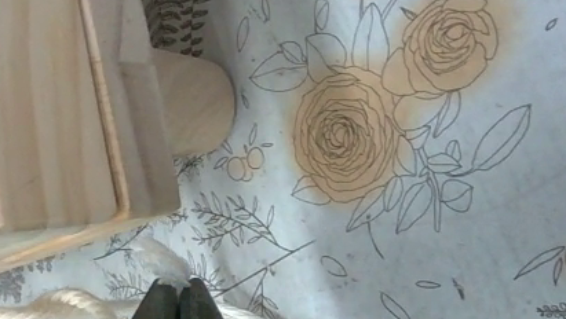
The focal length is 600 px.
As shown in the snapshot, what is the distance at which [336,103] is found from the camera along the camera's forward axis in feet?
0.655

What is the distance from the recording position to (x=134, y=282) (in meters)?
0.273

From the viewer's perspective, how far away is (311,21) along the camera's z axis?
0.206 meters

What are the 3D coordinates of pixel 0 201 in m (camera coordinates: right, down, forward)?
(-0.048, 0.007, 0.096)

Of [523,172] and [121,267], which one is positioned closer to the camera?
[523,172]

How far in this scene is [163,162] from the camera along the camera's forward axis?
0.406 feet

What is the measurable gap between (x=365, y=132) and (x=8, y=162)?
12.0 centimetres

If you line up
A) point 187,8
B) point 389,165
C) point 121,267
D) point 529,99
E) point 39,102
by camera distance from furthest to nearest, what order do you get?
1. point 121,267
2. point 187,8
3. point 389,165
4. point 529,99
5. point 39,102

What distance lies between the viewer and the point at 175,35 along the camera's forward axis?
248mm

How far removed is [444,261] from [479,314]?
0.056ft

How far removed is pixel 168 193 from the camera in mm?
123

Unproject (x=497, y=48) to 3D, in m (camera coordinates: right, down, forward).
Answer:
(0.054, -0.028, 0.168)

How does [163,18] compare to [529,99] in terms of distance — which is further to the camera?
[163,18]

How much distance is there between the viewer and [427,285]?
180 millimetres

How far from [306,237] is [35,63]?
123 millimetres

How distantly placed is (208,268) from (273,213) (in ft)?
0.140

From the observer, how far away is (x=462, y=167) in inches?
6.87

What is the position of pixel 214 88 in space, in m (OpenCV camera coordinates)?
(-0.025, -0.025, 0.217)

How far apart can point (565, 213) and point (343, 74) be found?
0.076 m

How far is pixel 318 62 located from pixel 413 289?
79 millimetres

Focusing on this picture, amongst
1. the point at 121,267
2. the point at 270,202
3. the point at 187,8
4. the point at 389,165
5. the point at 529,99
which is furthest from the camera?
the point at 121,267

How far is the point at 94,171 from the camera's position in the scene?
0.111 metres
